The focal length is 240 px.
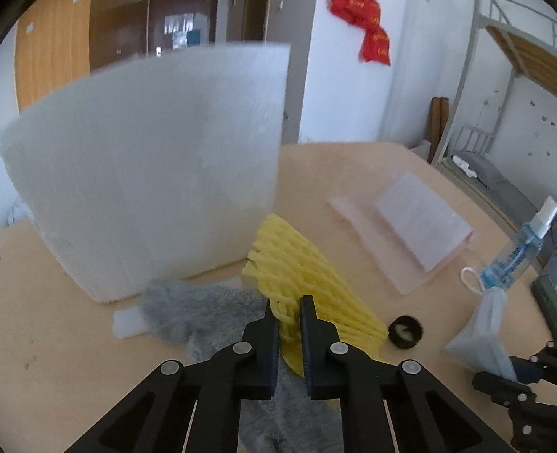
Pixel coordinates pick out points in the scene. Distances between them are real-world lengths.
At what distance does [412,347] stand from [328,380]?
0.442ft

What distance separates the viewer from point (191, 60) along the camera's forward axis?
0.088 meters

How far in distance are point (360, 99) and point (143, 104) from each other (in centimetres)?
170.0

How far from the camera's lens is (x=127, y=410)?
1.60 inches

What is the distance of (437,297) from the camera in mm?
185

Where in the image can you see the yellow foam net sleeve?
(307, 282)

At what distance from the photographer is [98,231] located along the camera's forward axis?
11.9 cm

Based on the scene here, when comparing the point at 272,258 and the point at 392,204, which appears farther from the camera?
the point at 392,204

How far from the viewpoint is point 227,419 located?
0.044 metres

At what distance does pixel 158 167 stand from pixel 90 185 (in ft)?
0.142

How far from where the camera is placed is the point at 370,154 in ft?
1.327

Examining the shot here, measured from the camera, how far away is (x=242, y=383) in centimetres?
6.1

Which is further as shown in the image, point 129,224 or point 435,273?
point 435,273

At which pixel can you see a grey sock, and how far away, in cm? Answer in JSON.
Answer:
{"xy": [207, 316], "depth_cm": 15.8}

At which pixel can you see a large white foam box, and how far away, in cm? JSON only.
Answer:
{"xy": [146, 182], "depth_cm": 11.9}

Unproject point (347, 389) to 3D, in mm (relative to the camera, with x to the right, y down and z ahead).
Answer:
(21, 49, 57)

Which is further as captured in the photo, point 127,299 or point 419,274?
point 419,274

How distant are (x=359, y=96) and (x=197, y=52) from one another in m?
1.666

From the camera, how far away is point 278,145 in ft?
0.485

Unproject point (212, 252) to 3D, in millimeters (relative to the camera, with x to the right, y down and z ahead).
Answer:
(-53, 20, 183)
